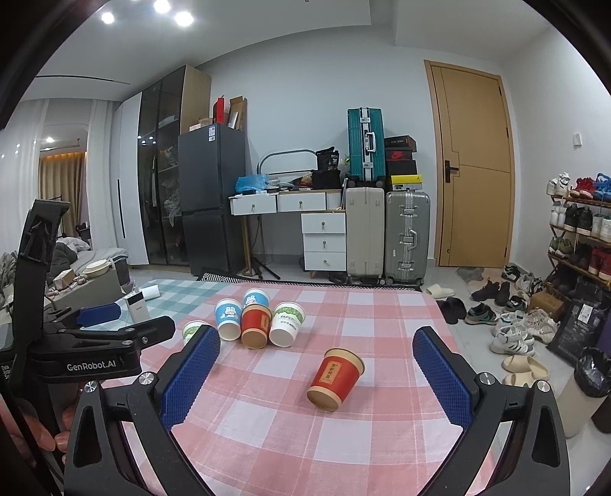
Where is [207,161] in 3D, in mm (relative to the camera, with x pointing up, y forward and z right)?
(927, 1814, -985)

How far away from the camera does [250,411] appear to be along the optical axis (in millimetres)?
306

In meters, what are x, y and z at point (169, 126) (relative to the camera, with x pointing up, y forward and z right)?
(1.519, 1.889, -1.620)

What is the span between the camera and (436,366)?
0.279 ft

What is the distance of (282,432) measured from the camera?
271 mm

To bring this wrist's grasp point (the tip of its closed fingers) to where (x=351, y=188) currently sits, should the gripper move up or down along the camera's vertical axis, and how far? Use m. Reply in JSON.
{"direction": "up", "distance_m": 0.624}

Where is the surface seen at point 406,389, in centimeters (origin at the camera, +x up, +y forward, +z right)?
(-21.3, 33.6, 15.3)

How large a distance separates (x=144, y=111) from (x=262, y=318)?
10.346ft

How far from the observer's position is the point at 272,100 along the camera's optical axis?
204.9cm

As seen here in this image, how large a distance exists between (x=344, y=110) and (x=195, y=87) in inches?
69.48

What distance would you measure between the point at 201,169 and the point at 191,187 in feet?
0.654

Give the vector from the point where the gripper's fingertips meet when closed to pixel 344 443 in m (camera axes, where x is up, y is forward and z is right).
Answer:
(-0.210, 0.121, 0.037)

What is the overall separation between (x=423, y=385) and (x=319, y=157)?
1.792 meters

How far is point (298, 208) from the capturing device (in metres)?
1.837

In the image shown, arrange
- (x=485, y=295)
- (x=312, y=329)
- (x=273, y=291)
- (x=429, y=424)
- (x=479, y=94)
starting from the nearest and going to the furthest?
(x=429, y=424) → (x=312, y=329) → (x=273, y=291) → (x=485, y=295) → (x=479, y=94)

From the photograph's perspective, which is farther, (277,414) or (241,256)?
(241,256)

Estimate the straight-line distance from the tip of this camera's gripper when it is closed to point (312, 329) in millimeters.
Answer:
425

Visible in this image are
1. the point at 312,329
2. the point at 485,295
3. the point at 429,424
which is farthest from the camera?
the point at 485,295

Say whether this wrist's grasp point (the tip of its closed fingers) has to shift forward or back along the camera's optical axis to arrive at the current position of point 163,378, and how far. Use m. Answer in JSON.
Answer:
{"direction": "back", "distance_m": 0.062}

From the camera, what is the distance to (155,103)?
1798 mm

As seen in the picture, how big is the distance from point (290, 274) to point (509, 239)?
2.514 meters

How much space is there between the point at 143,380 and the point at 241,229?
2306 mm

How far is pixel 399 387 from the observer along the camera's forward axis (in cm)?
34.2

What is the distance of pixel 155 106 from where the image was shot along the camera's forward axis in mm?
1815

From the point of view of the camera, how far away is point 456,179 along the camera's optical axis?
1980 millimetres

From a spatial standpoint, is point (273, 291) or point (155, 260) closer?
point (273, 291)

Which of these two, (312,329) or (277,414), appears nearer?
(277,414)
